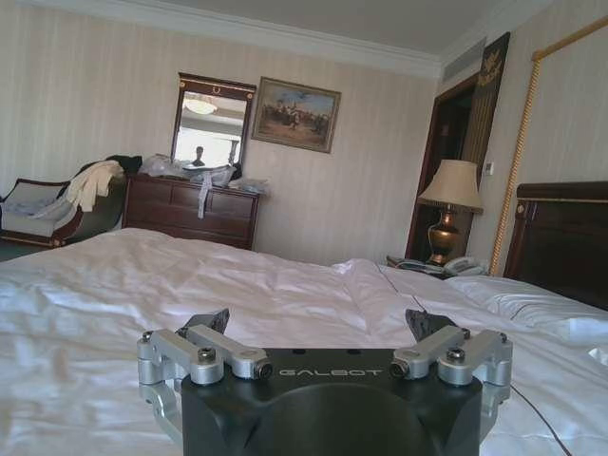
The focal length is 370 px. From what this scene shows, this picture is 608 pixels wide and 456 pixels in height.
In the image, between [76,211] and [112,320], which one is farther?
[76,211]

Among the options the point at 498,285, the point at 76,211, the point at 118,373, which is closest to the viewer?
the point at 118,373

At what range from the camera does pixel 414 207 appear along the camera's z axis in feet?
12.725

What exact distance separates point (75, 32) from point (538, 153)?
4090mm

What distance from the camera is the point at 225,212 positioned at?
332.0cm

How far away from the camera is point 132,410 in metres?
0.503

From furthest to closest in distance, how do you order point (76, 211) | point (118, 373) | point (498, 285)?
1. point (76, 211)
2. point (498, 285)
3. point (118, 373)

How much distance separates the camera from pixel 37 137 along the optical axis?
11.946ft

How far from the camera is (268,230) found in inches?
151.87

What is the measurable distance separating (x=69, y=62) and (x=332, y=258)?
324.4 cm

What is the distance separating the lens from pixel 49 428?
455 millimetres

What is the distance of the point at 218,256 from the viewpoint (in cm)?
162.3

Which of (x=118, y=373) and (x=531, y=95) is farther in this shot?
(x=531, y=95)

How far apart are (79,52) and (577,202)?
4221 millimetres

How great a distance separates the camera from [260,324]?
2.913 ft

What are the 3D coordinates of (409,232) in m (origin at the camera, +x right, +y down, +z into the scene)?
(1.159, 0.021, 3.899)

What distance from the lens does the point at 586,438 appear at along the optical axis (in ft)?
1.709

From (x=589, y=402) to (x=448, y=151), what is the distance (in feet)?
11.280

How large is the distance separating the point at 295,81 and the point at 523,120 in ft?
7.176

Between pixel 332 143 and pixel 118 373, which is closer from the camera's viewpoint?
pixel 118 373

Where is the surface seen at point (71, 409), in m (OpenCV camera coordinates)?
(-0.304, 0.241, 0.492)

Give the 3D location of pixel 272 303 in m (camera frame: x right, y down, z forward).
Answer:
(-0.079, 0.214, 1.086)

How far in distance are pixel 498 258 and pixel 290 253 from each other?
208.1cm
